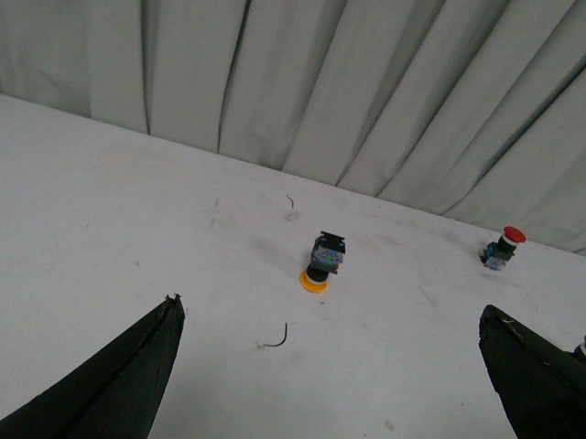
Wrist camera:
Q: Camera-wise, pixel [211, 70] or pixel [481, 249], which is closer?
A: pixel [211, 70]
Q: I'd like the distance from the camera to pixel [472, 208]. Use metres.
A: roughly 0.708 metres
Q: What distance separates pixel [136, 145] from pixel [81, 204] (metres)?
A: roughly 0.167 metres
Q: Next: pixel [136, 145] or pixel [81, 204], which is closer to the camera?
A: pixel [81, 204]
Q: What's the spatial distance between pixel [231, 392] and pixel [211, 70] (metres)?
A: roughly 0.440 metres
